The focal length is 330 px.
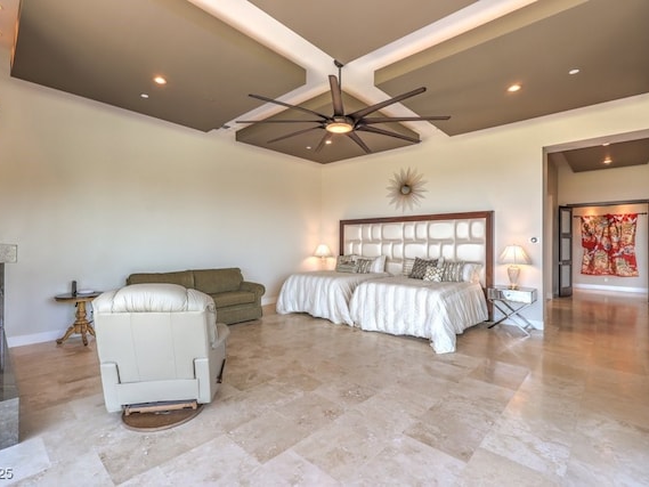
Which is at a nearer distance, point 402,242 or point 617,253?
point 402,242

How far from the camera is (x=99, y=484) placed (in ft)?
5.60

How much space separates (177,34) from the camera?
2858 mm

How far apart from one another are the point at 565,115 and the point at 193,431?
5.92 m

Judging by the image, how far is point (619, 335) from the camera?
4712mm

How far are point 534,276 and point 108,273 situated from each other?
620cm

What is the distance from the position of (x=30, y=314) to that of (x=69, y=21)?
133 inches

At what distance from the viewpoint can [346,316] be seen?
5188 mm

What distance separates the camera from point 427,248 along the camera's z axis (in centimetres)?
616

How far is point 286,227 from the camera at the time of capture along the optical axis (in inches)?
282

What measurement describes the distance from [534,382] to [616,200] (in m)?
7.68

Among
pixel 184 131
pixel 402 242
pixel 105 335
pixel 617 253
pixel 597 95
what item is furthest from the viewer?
pixel 617 253

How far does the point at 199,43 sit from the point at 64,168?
267 centimetres

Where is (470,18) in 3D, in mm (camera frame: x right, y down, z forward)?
(1297, -2003, 3019)

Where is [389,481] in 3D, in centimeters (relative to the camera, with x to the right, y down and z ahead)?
(34, 127, 179)

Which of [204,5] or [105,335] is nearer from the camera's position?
[105,335]

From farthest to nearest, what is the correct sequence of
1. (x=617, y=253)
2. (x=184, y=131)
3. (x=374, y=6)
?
1. (x=617, y=253)
2. (x=184, y=131)
3. (x=374, y=6)

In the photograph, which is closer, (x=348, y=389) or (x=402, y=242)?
(x=348, y=389)

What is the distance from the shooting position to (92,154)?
4.42 meters

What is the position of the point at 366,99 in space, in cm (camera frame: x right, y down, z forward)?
(57, -196, 456)

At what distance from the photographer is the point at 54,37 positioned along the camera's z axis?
282 centimetres

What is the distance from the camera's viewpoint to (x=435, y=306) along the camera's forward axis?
4226 millimetres

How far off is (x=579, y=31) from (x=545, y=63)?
1.72 feet
